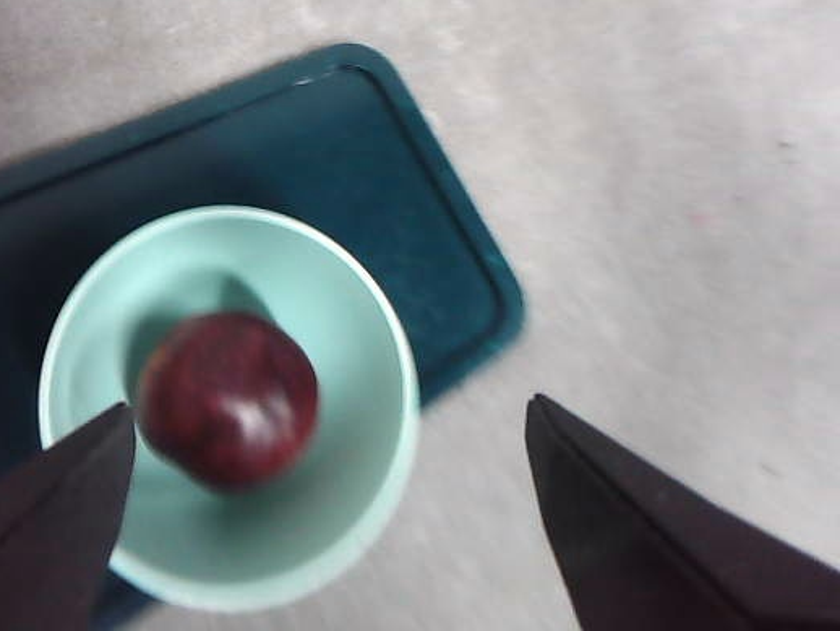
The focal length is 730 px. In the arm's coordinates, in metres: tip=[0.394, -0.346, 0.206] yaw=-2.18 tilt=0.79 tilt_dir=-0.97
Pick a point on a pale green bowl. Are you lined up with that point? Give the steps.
Pale green bowl: at (370, 325)
Going straight down, the gripper lands at: (198, 475)
Gap right in the image ≈ 0.057 m
Gap up in the image ≈ 0.052 m
Image right, in the arm's axes = (cos(yaw), sin(yaw)) = (cos(-2.18), sin(-2.18)) = (-0.572, -0.820)
Image up, in the arm's axes = (-sin(yaw), cos(yaw)) = (0.820, -0.572)
Move = gap right × image right + gap up × image up = 0.057 × (-0.572, -0.820) + 0.052 × (0.820, -0.572) = (0.010, -0.076) m
Target = tip + move = (0.394, -0.346) + (0.010, -0.076) = (0.404, -0.422) m
Length of the move = √(0.010² + (-0.076)²) = 0.077 m
Lined up (within 0.02 m)? 0.077 ≥ 0.02, so no
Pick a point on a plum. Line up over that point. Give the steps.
Plum: at (231, 398)
Going straight down, the gripper lands at: (198, 475)
Gap right in the image ≈ 0.007 m
Gap up in the image ≈ 0.025 m
Image right, in the arm's axes = (cos(yaw), sin(yaw)) = (cos(-2.18), sin(-2.18)) = (-0.572, -0.820)
Image up, in the arm's axes = (-sin(yaw), cos(yaw)) = (0.820, -0.572)
Move = gap right × image right + gap up × image up = 0.007 × (-0.572, -0.820) + 0.025 × (0.820, -0.572) = (0.016, -0.020) m
Target = tip + move = (0.394, -0.346) + (0.016, -0.020) = (0.410, -0.366) m
Length of the move = √(0.016² + (-0.020)²) = 0.026 m
Lined up to begin with (within 0.02 m)? 0.026 ≥ 0.02, so no
